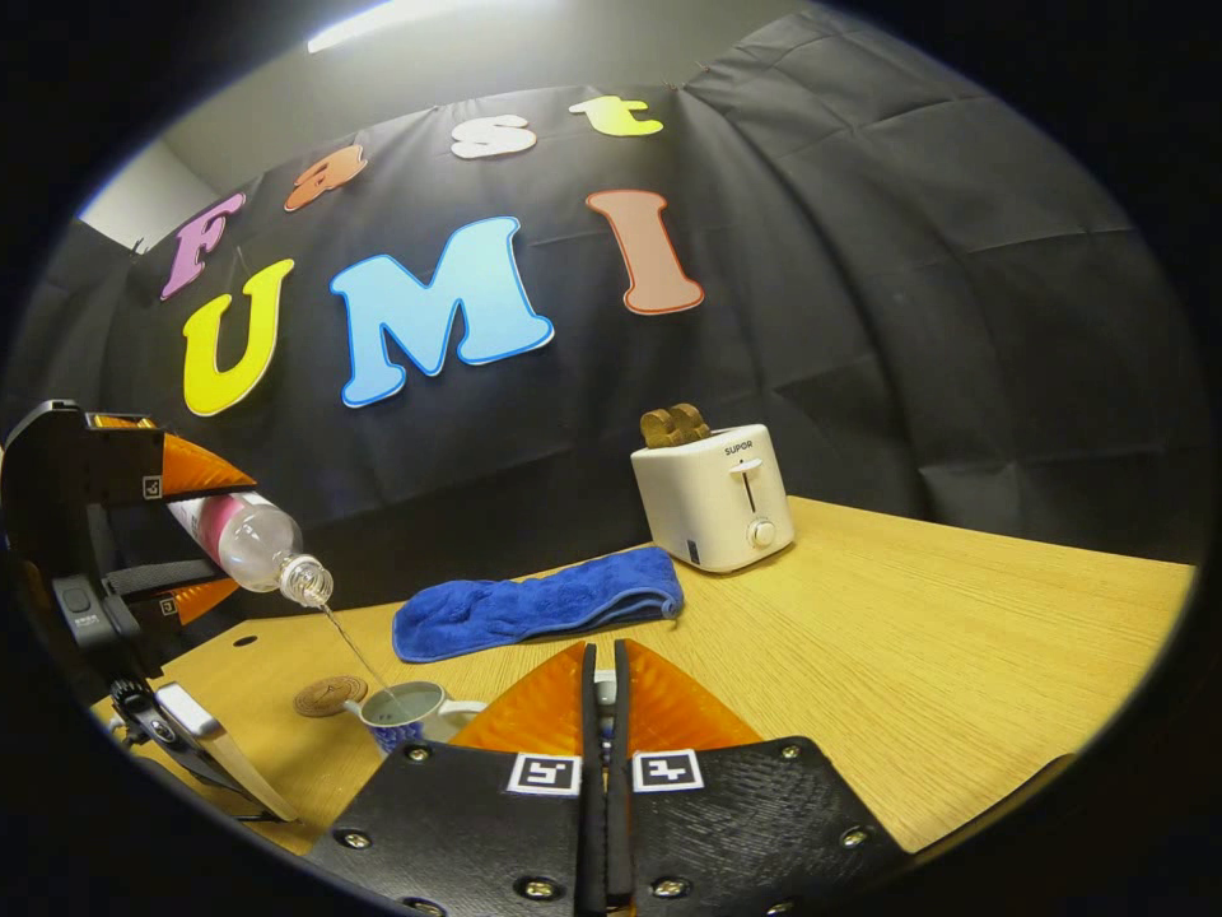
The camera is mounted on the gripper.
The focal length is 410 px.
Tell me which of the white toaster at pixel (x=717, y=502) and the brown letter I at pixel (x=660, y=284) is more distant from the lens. The brown letter I
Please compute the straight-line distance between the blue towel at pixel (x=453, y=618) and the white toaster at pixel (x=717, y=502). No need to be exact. About 34 cm
